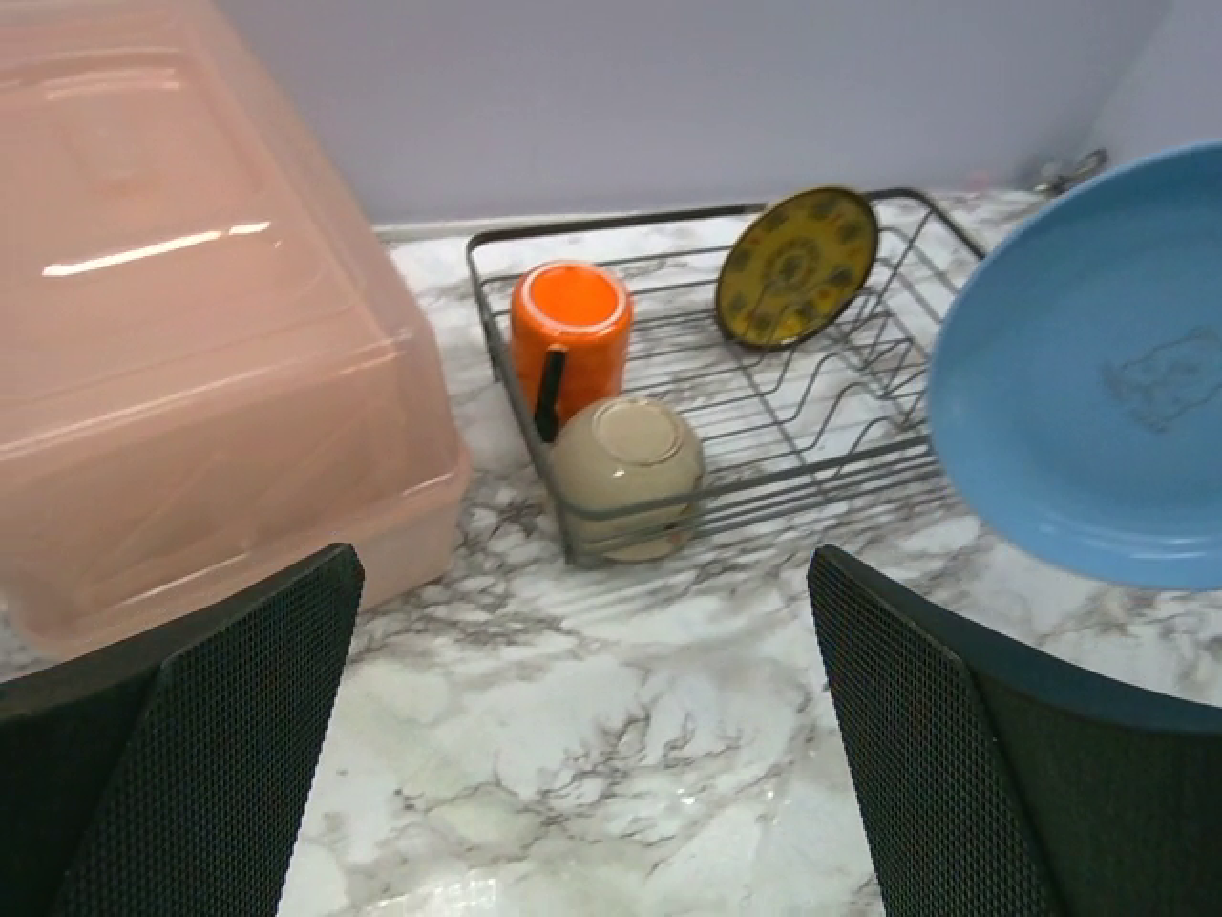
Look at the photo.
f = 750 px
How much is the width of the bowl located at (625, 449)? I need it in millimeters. approx. 91 millimeters
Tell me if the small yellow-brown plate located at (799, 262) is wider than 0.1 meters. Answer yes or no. yes
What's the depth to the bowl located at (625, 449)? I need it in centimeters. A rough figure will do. approx. 46 centimeters
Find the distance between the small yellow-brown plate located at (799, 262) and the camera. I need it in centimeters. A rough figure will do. approx. 61 centimeters
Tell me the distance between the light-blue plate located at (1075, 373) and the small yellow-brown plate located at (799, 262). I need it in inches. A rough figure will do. approx. 12 inches
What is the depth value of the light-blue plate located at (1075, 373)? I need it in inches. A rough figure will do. approx. 13 inches
